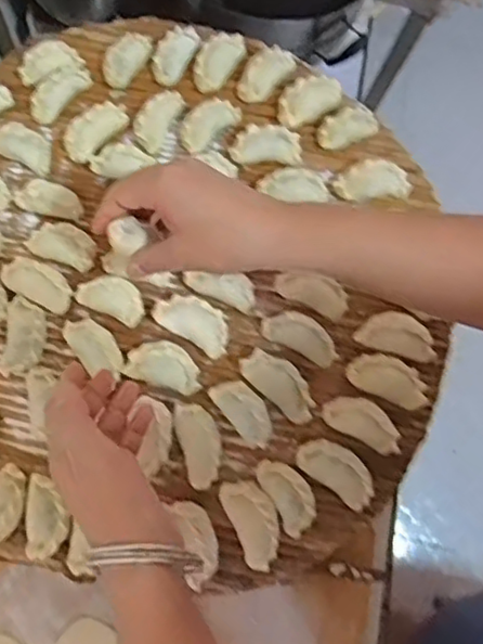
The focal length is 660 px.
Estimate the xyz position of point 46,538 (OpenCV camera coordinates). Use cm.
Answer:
(-13.8, 14.8, 46.5)

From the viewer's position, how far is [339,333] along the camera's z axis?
531mm

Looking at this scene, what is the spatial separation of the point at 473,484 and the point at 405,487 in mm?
126

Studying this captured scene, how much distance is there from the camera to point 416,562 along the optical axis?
1.335 metres

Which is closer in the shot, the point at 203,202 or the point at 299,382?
the point at 203,202

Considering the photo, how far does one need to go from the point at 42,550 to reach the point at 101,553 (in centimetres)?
14.8

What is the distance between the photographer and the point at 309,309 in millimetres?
529

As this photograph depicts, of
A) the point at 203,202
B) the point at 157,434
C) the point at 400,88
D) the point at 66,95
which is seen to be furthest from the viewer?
the point at 400,88

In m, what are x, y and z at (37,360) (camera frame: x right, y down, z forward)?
(-0.157, 0.028, 0.492)

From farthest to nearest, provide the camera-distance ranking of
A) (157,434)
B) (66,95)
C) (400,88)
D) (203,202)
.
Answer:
(400,88) → (66,95) → (157,434) → (203,202)

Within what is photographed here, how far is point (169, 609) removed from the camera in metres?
0.336

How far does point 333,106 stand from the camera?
557 mm

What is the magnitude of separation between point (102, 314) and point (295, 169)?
0.644 feet

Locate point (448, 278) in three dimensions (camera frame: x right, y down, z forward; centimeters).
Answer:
(11.1, -2.6, 37.4)

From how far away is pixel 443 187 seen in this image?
2.149 meters

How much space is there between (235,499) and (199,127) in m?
0.292

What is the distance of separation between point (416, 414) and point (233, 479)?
5.75 inches

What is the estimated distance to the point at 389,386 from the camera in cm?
51.1

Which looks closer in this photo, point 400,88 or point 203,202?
point 203,202

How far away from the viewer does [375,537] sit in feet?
1.977

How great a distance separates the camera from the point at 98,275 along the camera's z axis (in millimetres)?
517

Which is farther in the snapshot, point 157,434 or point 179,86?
point 179,86

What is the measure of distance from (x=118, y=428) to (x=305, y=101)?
31.3 centimetres
